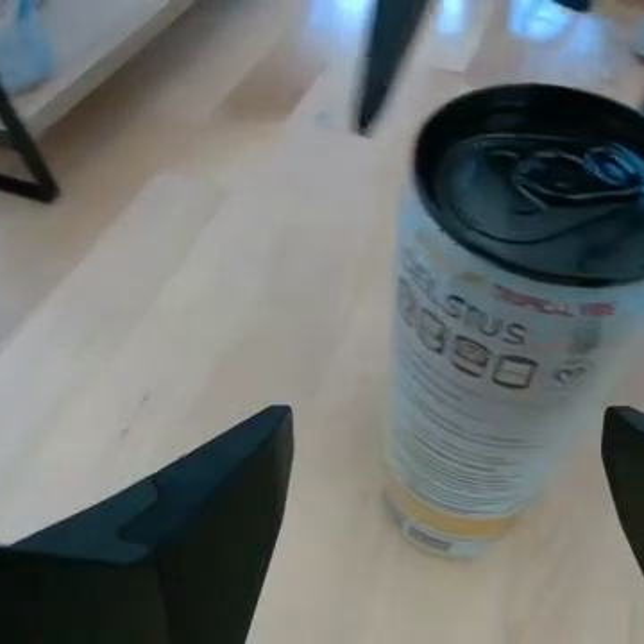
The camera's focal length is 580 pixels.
> If a tool sweeps the blue-white can located at (15, 36) rightward in the camera image, does the blue-white can located at (15, 36) get closer to the canned beverage located at (551, 224)?
Yes.
> Seen from the camera, which direction should I sweep my arm to get from the blue-white can located at (15, 36) over to the canned beverage located at (551, 224): right or left?
Right.
